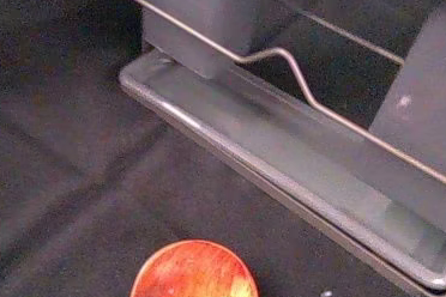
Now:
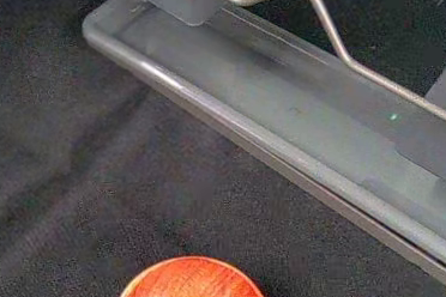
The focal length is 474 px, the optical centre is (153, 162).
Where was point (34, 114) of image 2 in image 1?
[77, 138]
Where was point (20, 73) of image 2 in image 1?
[68, 108]
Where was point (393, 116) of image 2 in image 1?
[357, 155]
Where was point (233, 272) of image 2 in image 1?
[228, 254]
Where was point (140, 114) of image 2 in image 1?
[161, 144]
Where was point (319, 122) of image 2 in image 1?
[299, 156]
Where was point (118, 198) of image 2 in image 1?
[141, 204]
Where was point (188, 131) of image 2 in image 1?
[198, 158]
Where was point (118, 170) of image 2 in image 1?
[141, 184]
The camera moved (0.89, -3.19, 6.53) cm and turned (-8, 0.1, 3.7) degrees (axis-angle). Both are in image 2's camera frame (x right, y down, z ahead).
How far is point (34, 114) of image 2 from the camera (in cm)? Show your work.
In image 1: (77, 138)
Lens distortion: small
With the camera's turn undone = (77, 138) rotated by (8, -0.1, -3.7) degrees = (71, 76)
Parallax in y = 76 − 114 = -38 px
Pixels from centre = 76 − 162 = -86 px
Depth = (focal length × move down − pixels from centre × move ahead) / parallax = (474 × (-3.19) − (-86) × 6.53) / (-38) = (-1512.06 − (-561.58)) / (-38) = -950.48 / (-38) = 25.0 cm
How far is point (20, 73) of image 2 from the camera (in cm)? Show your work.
In image 1: (68, 108)
Lens distortion: small
With the camera's turn undone = (68, 108) rotated by (8, -0.1, -3.7) degrees = (59, 45)
Parallax in x = 59 − 20 = 39 px
Pixels from centre = 59 − 153 = -94 px
Depth = (focal length × move right − pixels from centre × move ahead) / parallax = (474 × 0.89 − (-94) × 6.53) / 39 = (421.86 − (-613.82)) / 39 = 1035.68 / 39 = 26.6 cm
